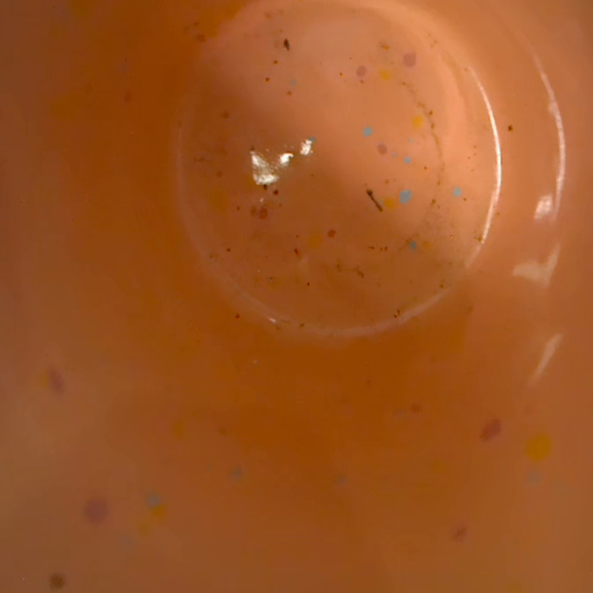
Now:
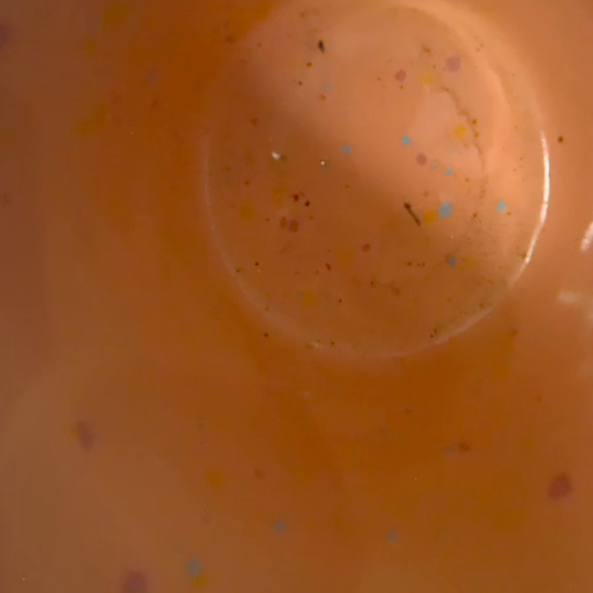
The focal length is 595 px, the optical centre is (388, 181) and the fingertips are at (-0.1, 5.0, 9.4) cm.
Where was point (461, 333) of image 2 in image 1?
[421, 312]
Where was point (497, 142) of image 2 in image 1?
[452, 132]
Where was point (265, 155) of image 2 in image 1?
[236, 147]
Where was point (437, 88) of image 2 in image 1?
[395, 82]
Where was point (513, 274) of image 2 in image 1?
[470, 256]
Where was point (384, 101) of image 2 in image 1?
[346, 95]
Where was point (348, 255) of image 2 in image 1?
[315, 241]
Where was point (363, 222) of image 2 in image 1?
[329, 209]
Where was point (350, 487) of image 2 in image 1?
[306, 442]
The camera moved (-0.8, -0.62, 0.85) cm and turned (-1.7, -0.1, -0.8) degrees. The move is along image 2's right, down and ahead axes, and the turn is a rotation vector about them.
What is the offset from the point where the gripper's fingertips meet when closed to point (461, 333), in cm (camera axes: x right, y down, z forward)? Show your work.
Same point in image 1: (421, 312)
Lens distortion: small
Without the rotation = (421, 312) rotated by (1.7, 0.1, 0.8) degrees = (420, 294)
Parallax in x = 420 - 461 = -41 px
Pixels from centre = 420 - 388 = 32 px
Depth = (focal length × move right - pixels from centre × move ahead) / parallax = (595 × (-0.8) - 32 × 0.85) / (-41) = (-476 - 27.2) / (-41) = -503.2 / (-41) = 12.3 cm
Right of the camera = (x - centre x) × depth / focal length = (461 - 388) × 12.3 / 595 = 1.5 cm
Down from the camera = (y - centre y) × depth / focal length = (333 - 181) × 12.3 / 595 = 3.1 cm
Offset = (right, down, depth) - fingertips = (1.5, 3.1, 12.3) - (-0.1, 5.0, 9.4) = (1.6, -1.9, 2.9) cm
Between the fingers? no
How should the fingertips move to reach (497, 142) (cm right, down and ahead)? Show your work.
Same point in image 1: (452, 132)
Lens distortion: small
Without the rotation = (452, 132) rotated by (1.7, 0.1, 0.8) degrees = (454, 115)
Parallax in x = 454 - 497 = -43 px
Pixels from centre = 454 - 388 = 66 px
Depth = (focal length × move right - pixels from centre × move ahead) / parallax = (595 × (-0.8) - 66 × 0.85) / (-43) = (-476 - 56.1) / (-43) = -532.1 / (-43) = 12.4 cm
Right of the camera = (x - centre x) × depth / focal length = (497 - 388) × 12.4 / 595 = 2.3 cm
Down from the camera = (y - centre y) × depth / focal length = (142 - 181) × 12.4 / 595 = -0.8 cm
Offset = (right, down, depth) - fingertips = (2.3, -0.8, 12.4) - (-0.1, 5.0, 9.4) = (2.4, -5.8, 3.0) cm
Between the fingers? no
